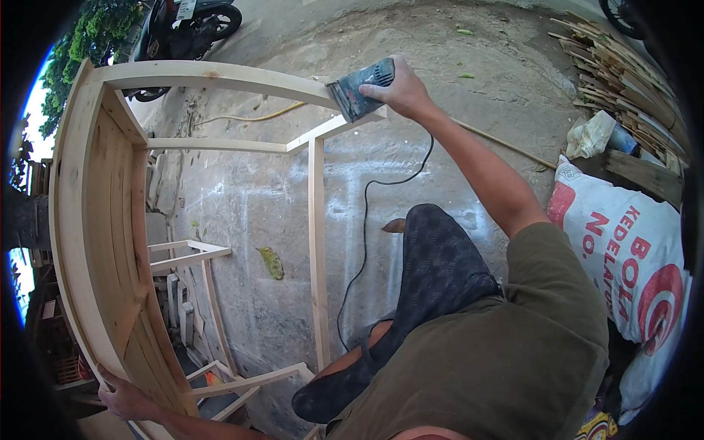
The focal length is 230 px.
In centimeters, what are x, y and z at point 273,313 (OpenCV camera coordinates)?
(-43.0, 50.1, 106.6)

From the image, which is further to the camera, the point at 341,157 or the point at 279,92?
the point at 341,157

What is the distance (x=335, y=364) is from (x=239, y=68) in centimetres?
79.4

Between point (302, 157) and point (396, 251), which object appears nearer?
point (396, 251)

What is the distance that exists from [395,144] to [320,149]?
275mm

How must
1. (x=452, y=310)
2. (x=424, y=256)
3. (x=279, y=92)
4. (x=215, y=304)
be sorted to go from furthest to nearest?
(x=215, y=304)
(x=424, y=256)
(x=452, y=310)
(x=279, y=92)

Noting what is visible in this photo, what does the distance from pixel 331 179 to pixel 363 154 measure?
0.533ft

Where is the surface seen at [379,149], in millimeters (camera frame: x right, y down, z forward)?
(93, -258, 813)

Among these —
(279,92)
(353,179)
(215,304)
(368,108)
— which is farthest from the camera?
(215,304)

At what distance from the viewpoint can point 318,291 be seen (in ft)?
2.423

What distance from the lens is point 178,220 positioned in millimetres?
1388

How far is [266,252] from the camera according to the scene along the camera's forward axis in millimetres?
1031

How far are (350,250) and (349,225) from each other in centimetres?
10.1

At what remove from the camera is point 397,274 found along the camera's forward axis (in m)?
0.818

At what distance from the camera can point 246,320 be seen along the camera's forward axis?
1.169 metres

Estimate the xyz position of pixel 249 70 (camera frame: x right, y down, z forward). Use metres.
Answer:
(-0.188, -0.264, 0.305)

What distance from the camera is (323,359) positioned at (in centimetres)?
76.4

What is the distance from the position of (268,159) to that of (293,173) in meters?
0.174

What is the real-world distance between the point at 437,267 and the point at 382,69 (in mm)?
468

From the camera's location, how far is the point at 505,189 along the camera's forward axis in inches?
11.82

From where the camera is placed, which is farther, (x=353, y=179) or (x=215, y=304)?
(x=215, y=304)

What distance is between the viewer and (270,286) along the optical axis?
105.0 centimetres

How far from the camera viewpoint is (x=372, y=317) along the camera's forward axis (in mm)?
864
